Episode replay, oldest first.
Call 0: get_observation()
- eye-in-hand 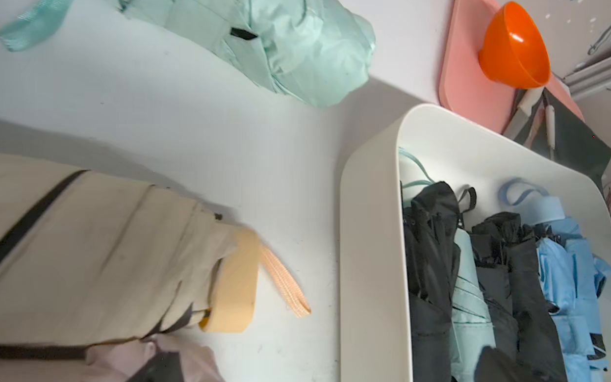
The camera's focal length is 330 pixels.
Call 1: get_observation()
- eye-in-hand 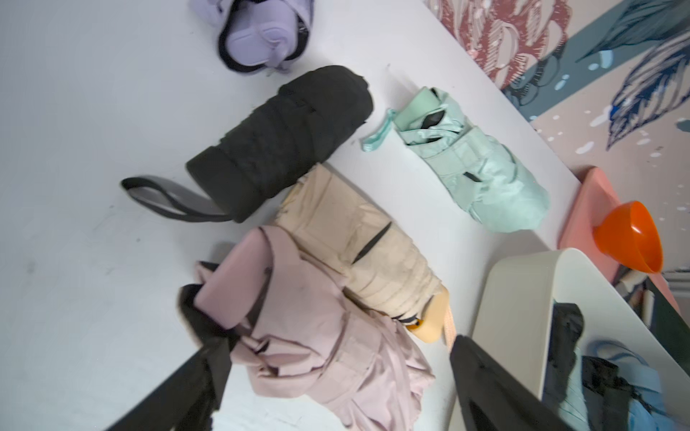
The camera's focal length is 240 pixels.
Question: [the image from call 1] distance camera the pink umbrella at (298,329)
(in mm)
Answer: 136

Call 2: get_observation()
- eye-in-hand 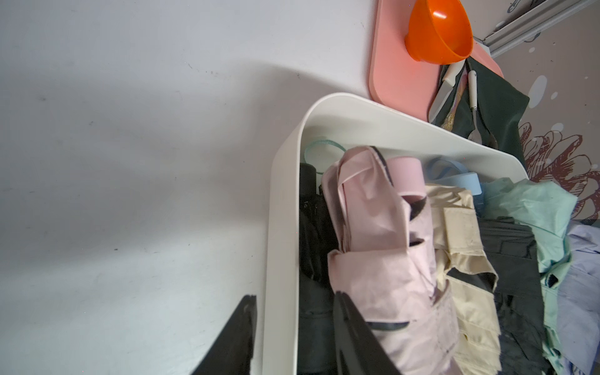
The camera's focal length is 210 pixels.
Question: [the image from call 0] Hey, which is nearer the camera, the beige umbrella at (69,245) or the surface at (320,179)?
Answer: beige umbrella at (69,245)

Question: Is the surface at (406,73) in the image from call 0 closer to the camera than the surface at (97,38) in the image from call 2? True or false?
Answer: False.

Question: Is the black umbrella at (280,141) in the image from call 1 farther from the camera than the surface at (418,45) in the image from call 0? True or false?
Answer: False.

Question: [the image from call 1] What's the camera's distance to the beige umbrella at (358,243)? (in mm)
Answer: 182

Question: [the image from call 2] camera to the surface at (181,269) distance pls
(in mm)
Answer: 159

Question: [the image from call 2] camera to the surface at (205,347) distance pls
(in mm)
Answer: 158

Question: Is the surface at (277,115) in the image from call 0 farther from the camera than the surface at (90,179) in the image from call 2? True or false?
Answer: True.

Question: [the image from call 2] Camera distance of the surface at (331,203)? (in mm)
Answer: 131

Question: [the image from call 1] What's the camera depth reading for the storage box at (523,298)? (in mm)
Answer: 234

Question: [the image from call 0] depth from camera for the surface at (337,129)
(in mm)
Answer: 283

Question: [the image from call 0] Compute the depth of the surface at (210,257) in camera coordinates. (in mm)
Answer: 173

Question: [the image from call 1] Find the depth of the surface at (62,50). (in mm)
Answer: 164

